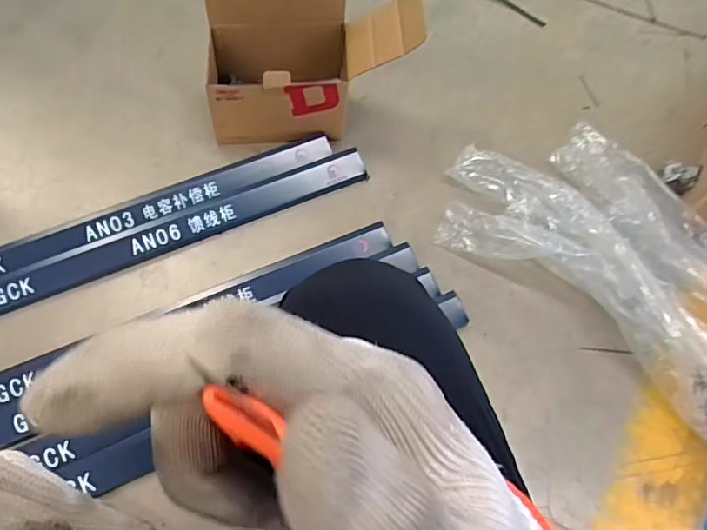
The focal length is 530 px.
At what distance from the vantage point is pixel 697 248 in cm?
117.2

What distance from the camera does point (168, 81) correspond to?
123.1 centimetres

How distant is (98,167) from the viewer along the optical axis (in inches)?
43.67

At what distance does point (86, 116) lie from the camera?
3.850 ft

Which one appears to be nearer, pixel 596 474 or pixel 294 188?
pixel 596 474

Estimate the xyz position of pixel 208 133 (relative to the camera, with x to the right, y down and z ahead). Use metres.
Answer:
(-0.328, -0.292, 1.169)

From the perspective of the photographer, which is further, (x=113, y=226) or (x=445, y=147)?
(x=445, y=147)

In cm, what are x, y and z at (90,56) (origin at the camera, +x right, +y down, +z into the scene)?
(-65.2, -51.3, 126.2)

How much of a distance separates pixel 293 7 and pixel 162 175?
42.9 centimetres

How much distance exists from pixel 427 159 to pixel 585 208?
32.3cm

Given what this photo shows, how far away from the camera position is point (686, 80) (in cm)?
145.3

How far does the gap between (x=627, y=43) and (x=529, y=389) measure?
3.190ft

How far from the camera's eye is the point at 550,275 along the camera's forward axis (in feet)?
3.61

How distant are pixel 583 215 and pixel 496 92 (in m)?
0.39

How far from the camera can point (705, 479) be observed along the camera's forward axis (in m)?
0.95

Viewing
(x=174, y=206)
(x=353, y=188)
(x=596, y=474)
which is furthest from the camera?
(x=353, y=188)

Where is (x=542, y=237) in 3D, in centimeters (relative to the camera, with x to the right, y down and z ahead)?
(35.2, -4.9, 109.6)

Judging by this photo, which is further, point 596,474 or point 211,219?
point 211,219

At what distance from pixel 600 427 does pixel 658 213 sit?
16.92 inches

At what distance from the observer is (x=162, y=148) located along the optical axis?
1.15m

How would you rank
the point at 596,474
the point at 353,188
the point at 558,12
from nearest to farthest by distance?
the point at 596,474 < the point at 353,188 < the point at 558,12

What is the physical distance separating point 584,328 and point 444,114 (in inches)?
22.02

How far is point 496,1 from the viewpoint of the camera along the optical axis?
59.05 inches
